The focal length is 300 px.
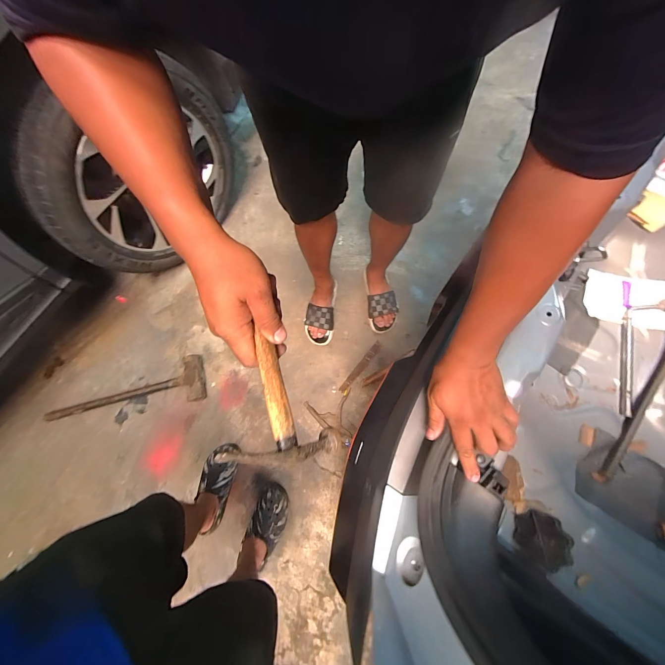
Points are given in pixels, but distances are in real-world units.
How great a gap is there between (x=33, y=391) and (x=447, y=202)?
177.3 centimetres

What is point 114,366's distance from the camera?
115.5 cm

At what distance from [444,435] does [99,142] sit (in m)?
0.546

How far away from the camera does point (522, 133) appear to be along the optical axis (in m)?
1.268

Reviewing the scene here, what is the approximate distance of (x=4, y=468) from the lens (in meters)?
1.034

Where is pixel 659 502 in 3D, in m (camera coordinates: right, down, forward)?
(0.636, 0.330, 0.583)

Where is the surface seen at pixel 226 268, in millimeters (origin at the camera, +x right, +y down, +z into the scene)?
(-102, -61, 288)

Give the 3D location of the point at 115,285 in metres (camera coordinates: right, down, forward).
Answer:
(-0.905, -0.198, 1.250)

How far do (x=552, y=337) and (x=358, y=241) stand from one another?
2.950 ft

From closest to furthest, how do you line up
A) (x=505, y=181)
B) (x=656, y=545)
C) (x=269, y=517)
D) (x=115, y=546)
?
1. (x=115, y=546)
2. (x=656, y=545)
3. (x=269, y=517)
4. (x=505, y=181)

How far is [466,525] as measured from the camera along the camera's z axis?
0.403m

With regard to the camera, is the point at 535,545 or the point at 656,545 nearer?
the point at 535,545

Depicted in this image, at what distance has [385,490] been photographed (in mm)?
477

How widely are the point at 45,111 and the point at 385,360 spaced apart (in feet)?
3.712

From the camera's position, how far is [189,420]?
109.5cm

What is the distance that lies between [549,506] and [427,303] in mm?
782

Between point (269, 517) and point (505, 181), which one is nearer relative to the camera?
point (269, 517)

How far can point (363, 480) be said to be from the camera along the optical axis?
0.560 meters

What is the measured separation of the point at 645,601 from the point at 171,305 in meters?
1.481

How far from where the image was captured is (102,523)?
1.656ft

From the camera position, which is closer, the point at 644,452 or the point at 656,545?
the point at 656,545

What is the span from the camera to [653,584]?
1.636ft

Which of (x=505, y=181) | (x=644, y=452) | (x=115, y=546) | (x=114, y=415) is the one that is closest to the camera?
(x=115, y=546)
